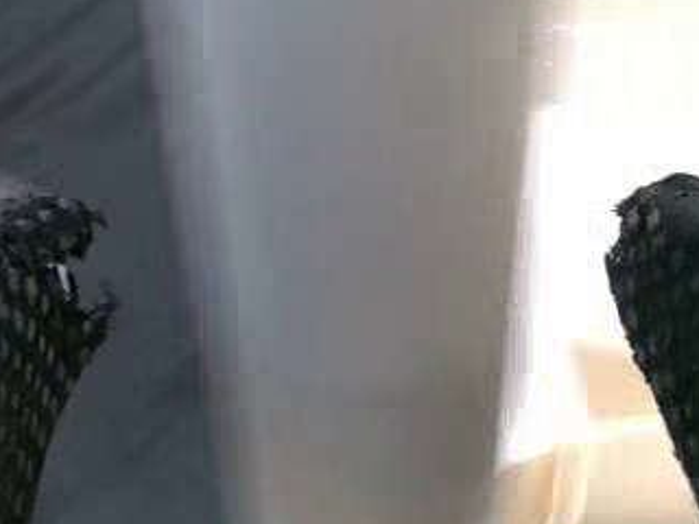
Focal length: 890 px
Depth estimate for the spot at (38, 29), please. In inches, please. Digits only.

20.2

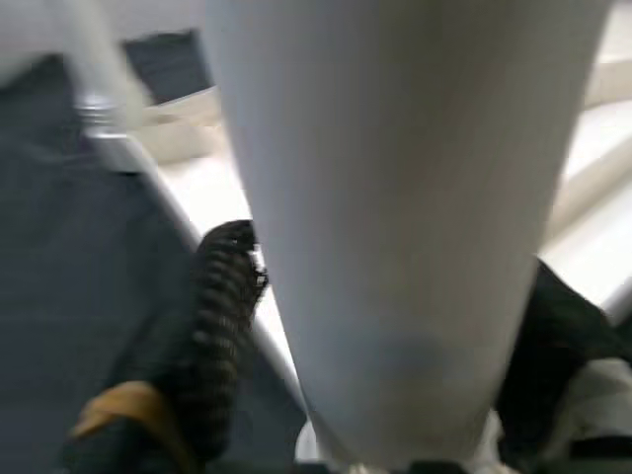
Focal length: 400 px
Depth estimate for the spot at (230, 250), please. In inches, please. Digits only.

3.1

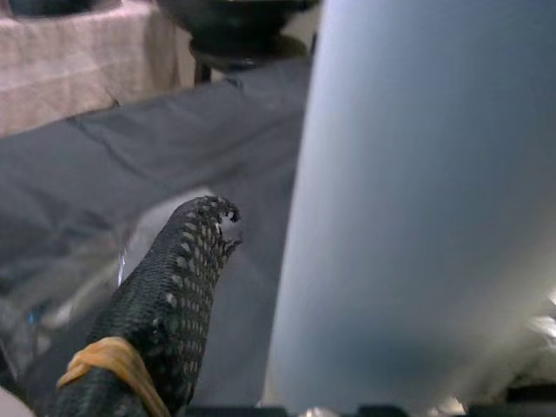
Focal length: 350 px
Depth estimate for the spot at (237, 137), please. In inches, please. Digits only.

17.5

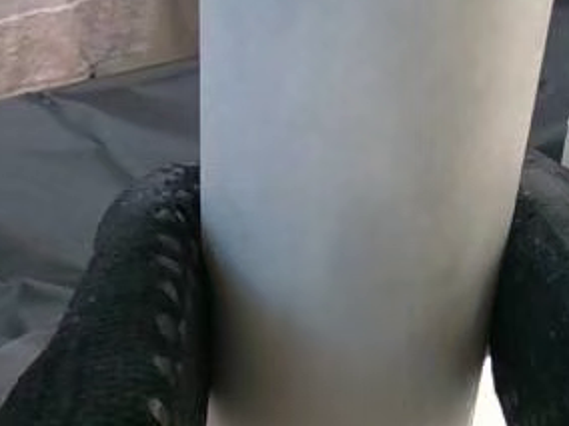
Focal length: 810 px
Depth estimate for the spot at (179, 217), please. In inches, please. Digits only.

3.3

